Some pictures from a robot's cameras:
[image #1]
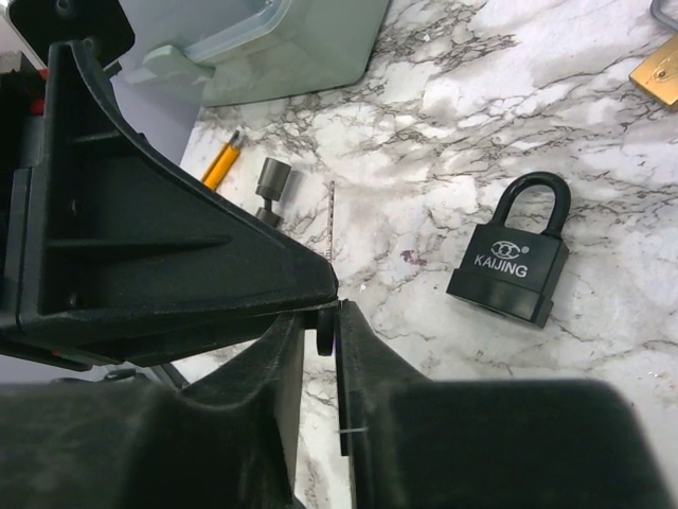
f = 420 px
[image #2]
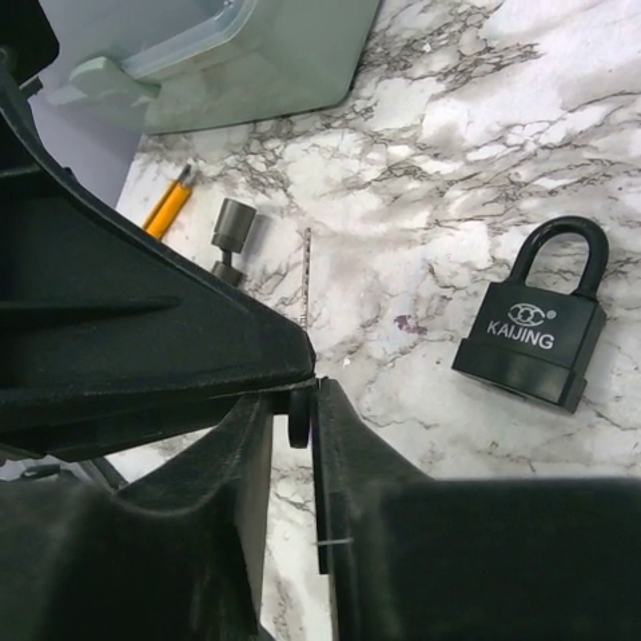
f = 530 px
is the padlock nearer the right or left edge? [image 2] right
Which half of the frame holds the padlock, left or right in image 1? right
